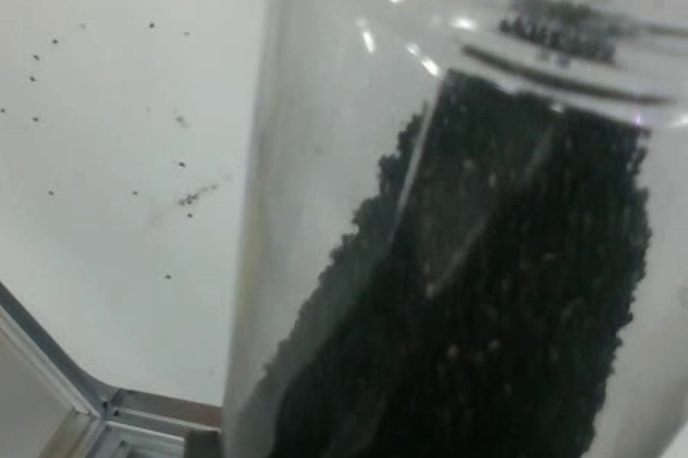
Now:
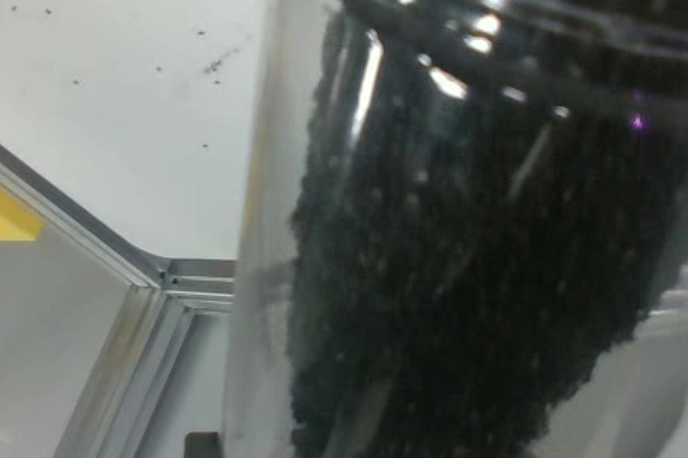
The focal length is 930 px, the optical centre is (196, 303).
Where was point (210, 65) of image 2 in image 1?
[186, 197]
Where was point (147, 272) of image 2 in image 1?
[90, 399]
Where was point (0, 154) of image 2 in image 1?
out of view
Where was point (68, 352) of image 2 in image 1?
out of view
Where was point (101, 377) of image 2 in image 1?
out of view
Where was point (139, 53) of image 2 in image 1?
[118, 174]
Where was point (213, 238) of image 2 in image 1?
[162, 372]
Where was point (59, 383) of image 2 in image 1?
out of view
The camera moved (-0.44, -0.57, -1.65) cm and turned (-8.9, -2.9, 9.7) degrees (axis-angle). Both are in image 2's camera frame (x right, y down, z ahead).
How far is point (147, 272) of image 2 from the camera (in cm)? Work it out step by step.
Match in image 1: (90, 399)
Lens distortion: small
With the camera's turn undone = (90, 399) rotated by (8.9, 2.9, -9.7) degrees = (143, 267)
Shift in y = 267 - 272 = -5 px, too small to triangulate
Depth ≈ 102.5 cm
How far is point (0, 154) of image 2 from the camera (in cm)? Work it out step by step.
Match in image 1: out of view, so can't triangulate
Depth ≈ 89.5 cm
